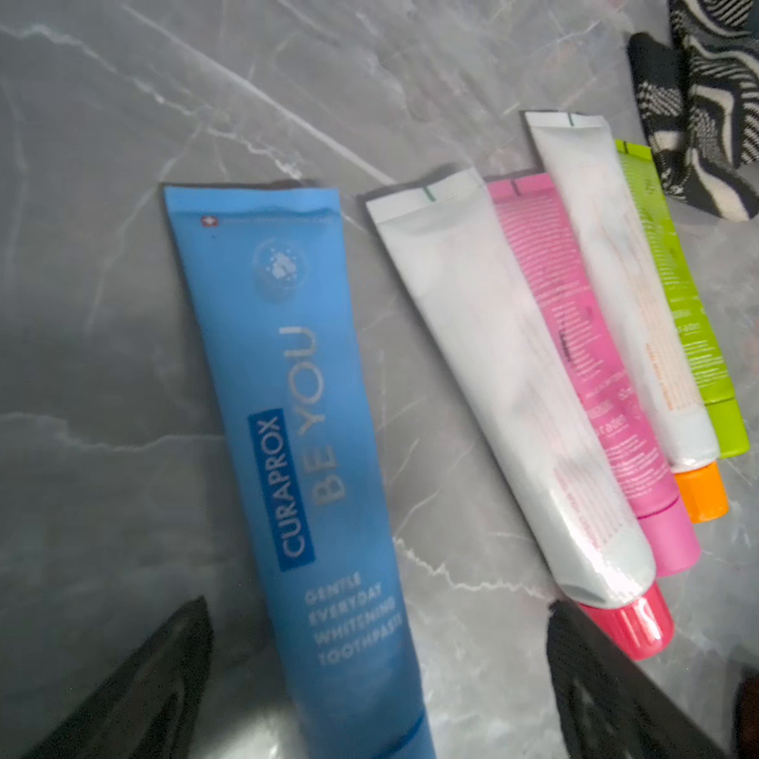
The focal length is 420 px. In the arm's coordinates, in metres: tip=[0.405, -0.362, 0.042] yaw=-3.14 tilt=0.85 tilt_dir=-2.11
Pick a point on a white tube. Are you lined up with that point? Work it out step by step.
White tube: pixel (510, 407)
Going straight down, the gripper lands at: (377, 614)
Error right in the image: about 0.045 m
Error up in the image: about 0.050 m
Image right, in the arm's axes = (cos(yaw), sin(yaw)) = (cos(-3.14), sin(-3.14)) = (-1.000, -0.002)
Image up, in the arm's axes = (-sin(yaw), cos(yaw)) = (0.002, -1.000)
Move = error right * image right + error up * image up = 0.045 * (-1.000, -0.002) + 0.050 * (0.002, -1.000) = (-0.045, -0.050) m
Goal = tip + move = (0.405, -0.362) + (-0.045, -0.050) = (0.360, -0.412) m
Length of the move = sqrt((-0.045)^2 + (-0.050)^2) = 0.067 m
Lined up (within 0.02 m)? 0.067 >= 0.02, so no
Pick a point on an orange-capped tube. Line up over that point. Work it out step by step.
Orange-capped tube: pixel (628, 283)
Going straight down, the gripper lands at: (377, 614)
Error right in the image: about 0.109 m
Error up in the image: about 0.102 m
Image right, in the arm's axes = (cos(yaw), sin(yaw)) = (cos(-3.14), sin(-3.14)) = (-1.000, -0.002)
Image up, in the arm's axes = (-sin(yaw), cos(yaw)) = (0.002, -1.000)
Move = error right * image right + error up * image up = 0.109 * (-1.000, -0.002) + 0.102 * (0.002, -1.000) = (-0.109, -0.102) m
Goal = tip + move = (0.405, -0.362) + (-0.109, -0.102) = (0.296, -0.464) m
Length of the move = sqrt((-0.109)^2 + (-0.102)^2) = 0.149 m
Lined up before moving (within 0.02 m)? 0.149 >= 0.02, so no
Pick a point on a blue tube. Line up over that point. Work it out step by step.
Blue tube: pixel (299, 420)
Going straight down, the gripper lands at: (377, 614)
Error right in the image: about -0.021 m
Error up in the image: about 0.042 m
Image right, in the arm's axes = (cos(yaw), sin(yaw)) = (cos(-3.14), sin(-3.14)) = (-1.000, -0.002)
Image up, in the arm's axes = (-sin(yaw), cos(yaw)) = (0.002, -1.000)
Move = error right * image right + error up * image up = -0.021 * (-1.000, -0.002) + 0.042 * (0.002, -1.000) = (0.021, -0.042) m
Goal = tip + move = (0.405, -0.362) + (0.021, -0.042) = (0.426, -0.404) m
Length of the move = sqrt(0.021^2 + (-0.042)^2) = 0.047 m
Lined up before moving (within 0.02 m)? 0.047 >= 0.02, so no
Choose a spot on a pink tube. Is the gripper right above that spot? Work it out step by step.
Pink tube: pixel (589, 369)
Going straight down, the gripper lands at: (377, 614)
Error right in the image: about 0.085 m
Error up in the image: about 0.066 m
Image right, in the arm's axes = (cos(yaw), sin(yaw)) = (cos(-3.14), sin(-3.14)) = (-1.000, -0.002)
Image up, in the arm's axes = (-sin(yaw), cos(yaw)) = (0.002, -1.000)
Move = error right * image right + error up * image up = 0.085 * (-1.000, -0.002) + 0.066 * (0.002, -1.000) = (-0.085, -0.066) m
Goal = tip + move = (0.405, -0.362) + (-0.085, -0.066) = (0.320, -0.428) m
Length of the move = sqrt((-0.085)^2 + (-0.066)^2) = 0.108 m
Lined up (within 0.02 m)? 0.108 >= 0.02, so no
